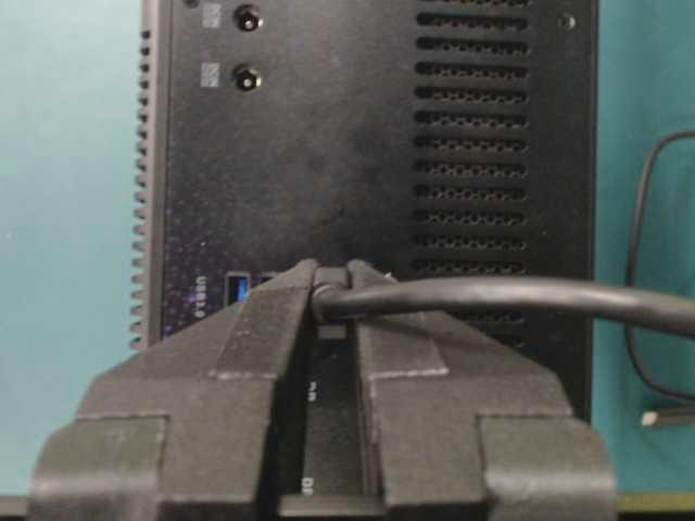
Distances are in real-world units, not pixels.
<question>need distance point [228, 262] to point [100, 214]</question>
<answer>Around 181 millimeters</answer>
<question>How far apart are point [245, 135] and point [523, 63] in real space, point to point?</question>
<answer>Around 68 millimeters</answer>
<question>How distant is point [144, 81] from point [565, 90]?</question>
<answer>Around 99 millimeters</answer>
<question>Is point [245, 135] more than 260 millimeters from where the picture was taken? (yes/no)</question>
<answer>No</answer>
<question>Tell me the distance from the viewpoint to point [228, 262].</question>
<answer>Around 162 millimeters</answer>
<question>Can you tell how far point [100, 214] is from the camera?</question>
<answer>Around 320 millimeters</answer>
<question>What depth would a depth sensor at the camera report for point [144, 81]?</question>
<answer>Around 160 millimeters</answer>
